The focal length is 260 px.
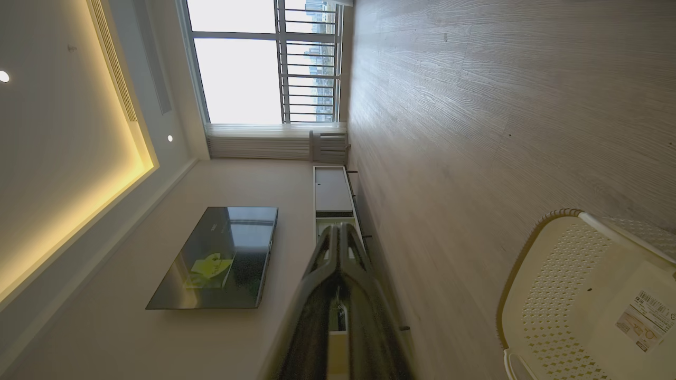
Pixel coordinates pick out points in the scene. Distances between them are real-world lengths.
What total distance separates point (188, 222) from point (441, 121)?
262.3 cm

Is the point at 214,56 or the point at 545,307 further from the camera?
the point at 214,56

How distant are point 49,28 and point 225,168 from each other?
2.20m

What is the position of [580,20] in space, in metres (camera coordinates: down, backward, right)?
(-0.313, -0.459, 0.453)

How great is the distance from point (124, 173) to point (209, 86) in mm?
1848

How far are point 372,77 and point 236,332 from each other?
85.13 inches

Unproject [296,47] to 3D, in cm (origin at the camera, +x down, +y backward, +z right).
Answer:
(-203.8, -371.6, -58.0)

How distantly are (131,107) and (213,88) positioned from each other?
4.394ft

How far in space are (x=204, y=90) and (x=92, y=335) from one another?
11.521 feet

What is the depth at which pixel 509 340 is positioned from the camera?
1.491ft

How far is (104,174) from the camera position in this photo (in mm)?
2644

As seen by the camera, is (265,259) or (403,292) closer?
(403,292)

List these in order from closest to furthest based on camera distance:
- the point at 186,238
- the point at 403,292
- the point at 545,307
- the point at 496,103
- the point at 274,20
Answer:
the point at 545,307 → the point at 496,103 → the point at 403,292 → the point at 186,238 → the point at 274,20

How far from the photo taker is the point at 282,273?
205.6 cm

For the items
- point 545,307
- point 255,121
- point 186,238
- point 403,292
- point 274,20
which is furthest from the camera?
point 255,121

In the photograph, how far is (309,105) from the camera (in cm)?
403.9

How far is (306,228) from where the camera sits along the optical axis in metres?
2.52

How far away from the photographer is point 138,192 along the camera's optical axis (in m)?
2.91

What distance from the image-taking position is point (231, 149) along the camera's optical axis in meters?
4.03

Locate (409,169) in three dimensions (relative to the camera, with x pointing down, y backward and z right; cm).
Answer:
(-10.3, -139.6, 39.0)

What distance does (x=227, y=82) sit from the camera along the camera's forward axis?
399.3cm

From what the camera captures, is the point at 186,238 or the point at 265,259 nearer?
the point at 265,259

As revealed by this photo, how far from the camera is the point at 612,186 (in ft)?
1.38
